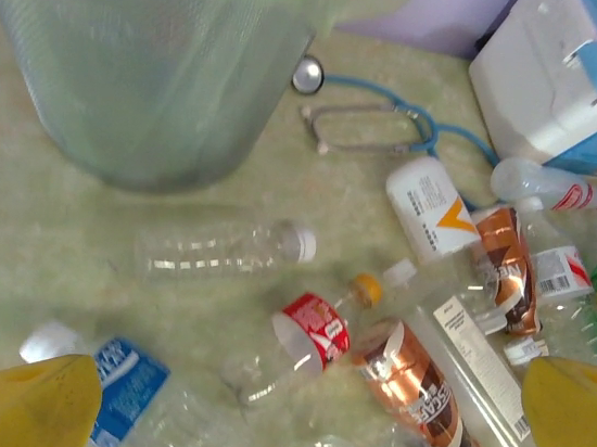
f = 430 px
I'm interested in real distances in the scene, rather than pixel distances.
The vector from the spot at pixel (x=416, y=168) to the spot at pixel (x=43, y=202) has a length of 34.6 centimetres.
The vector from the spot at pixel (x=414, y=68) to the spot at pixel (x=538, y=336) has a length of 38.8 centimetres.
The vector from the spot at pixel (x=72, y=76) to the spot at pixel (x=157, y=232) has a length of 15.6 centimetres.
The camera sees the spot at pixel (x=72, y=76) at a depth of 26.0 centimetres.
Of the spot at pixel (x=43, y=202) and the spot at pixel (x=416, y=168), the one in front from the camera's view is the spot at pixel (x=43, y=202).
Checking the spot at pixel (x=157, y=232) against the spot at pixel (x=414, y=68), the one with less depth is the spot at pixel (x=157, y=232).
